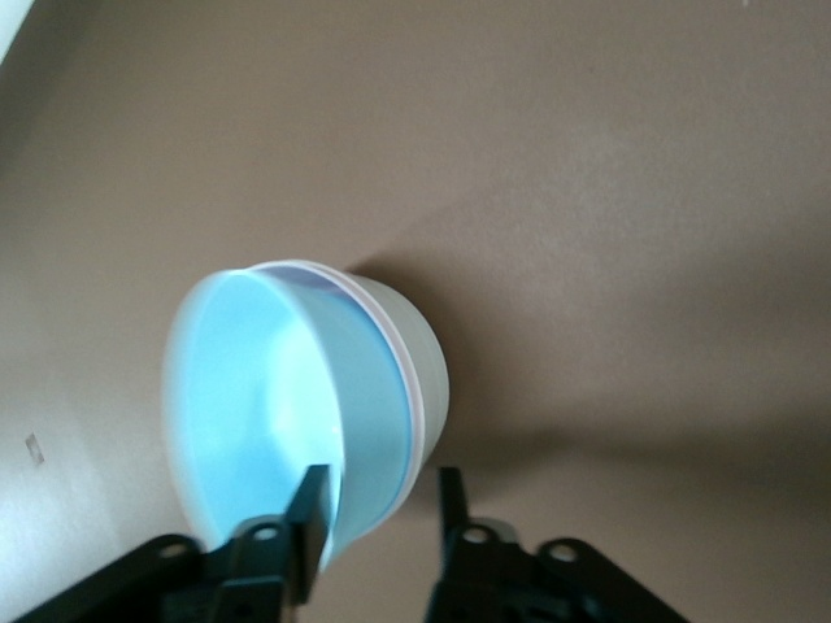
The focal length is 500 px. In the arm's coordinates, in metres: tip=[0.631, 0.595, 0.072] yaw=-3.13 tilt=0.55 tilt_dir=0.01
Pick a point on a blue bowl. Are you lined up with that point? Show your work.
Blue bowl: pixel (259, 401)
Where the gripper would land: (478, 430)
Gap right in the image ≈ -0.095 m
Gap up in the image ≈ 0.010 m
Image right, in the arm's axes = (cos(yaw), sin(yaw)) = (cos(-3.13), sin(-3.13)) = (-1.000, -0.012)
Image up, in the arm's axes = (-sin(yaw), cos(yaw)) = (0.012, -1.000)
Move = gap right × image right + gap up × image up = -0.095 × (-1.000, -0.012) + 0.010 × (0.012, -1.000) = (0.095, -0.009) m
Goal = tip + move = (0.631, 0.595) + (0.095, -0.009) = (0.726, 0.586) m
Length of the move = √(0.095² + (-0.009)²) = 0.095 m
Lined up (within 0.02 m)? 0.095 ≥ 0.02, so no
